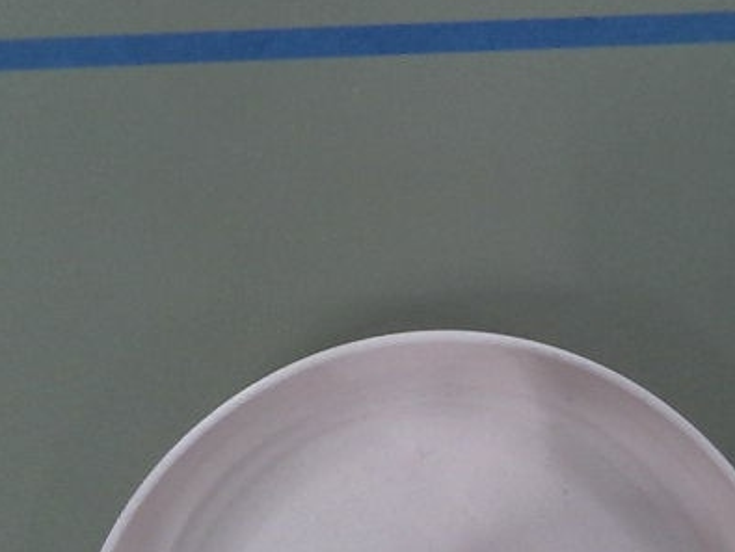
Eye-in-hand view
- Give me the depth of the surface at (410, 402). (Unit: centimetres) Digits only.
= 25.0
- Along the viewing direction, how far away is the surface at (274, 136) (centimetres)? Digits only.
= 27.2
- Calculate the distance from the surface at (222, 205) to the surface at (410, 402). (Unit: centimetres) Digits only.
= 8.4
